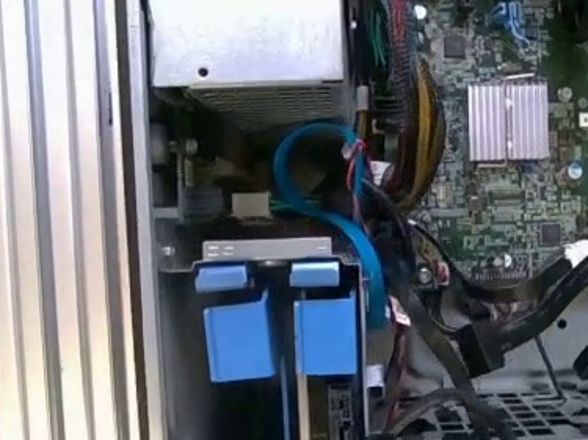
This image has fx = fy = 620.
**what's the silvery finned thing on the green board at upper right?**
a heatsink

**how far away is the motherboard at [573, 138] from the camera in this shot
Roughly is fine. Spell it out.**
Thirteen inches.

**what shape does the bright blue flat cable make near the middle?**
a curved loop, like a hook

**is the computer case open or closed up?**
open, insides exposed

